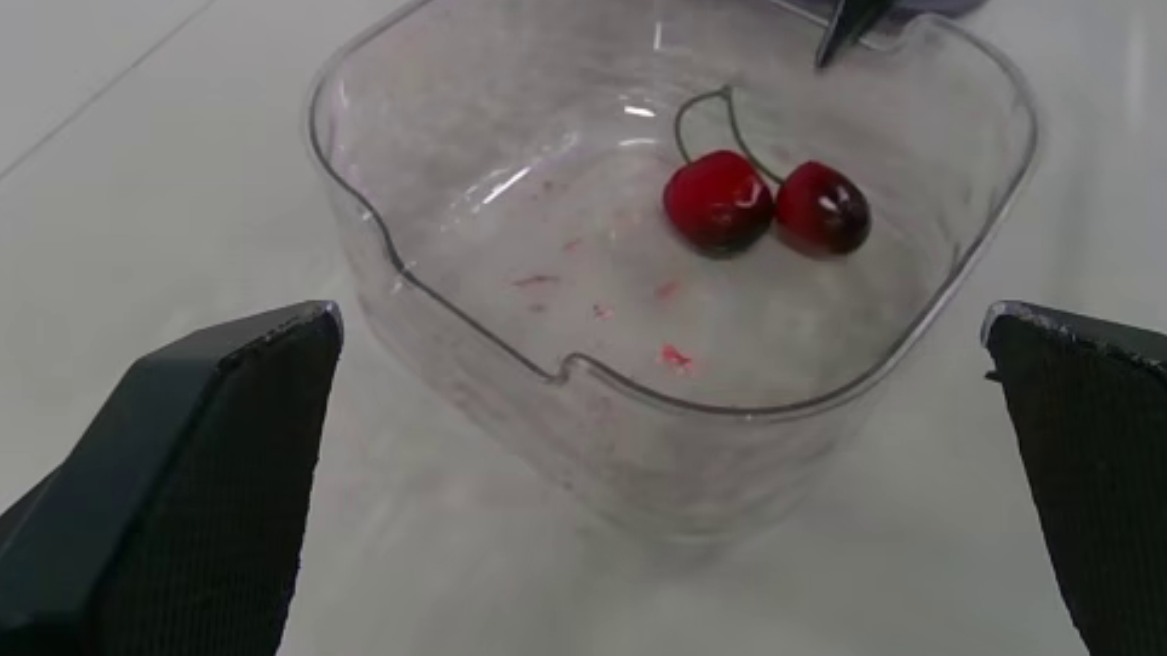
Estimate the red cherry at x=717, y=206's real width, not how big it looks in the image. Approximately 1.1 in.
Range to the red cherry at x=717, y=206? Approximately 11.2 in.
